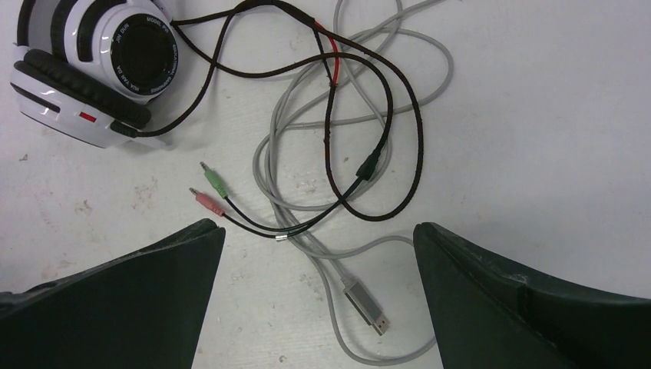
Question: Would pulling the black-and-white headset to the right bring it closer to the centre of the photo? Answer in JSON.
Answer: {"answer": "yes"}

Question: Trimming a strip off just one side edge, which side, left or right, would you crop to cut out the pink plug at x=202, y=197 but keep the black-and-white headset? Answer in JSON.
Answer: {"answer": "right"}

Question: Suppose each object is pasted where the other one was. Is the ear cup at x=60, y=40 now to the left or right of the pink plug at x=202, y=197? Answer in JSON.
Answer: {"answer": "right"}

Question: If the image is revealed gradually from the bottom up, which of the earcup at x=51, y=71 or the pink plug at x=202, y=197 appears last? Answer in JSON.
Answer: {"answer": "the earcup"}

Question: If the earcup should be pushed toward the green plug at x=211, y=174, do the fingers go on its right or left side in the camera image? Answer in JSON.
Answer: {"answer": "left"}

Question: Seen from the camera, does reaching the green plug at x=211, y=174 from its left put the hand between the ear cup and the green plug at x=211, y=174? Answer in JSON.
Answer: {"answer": "yes"}

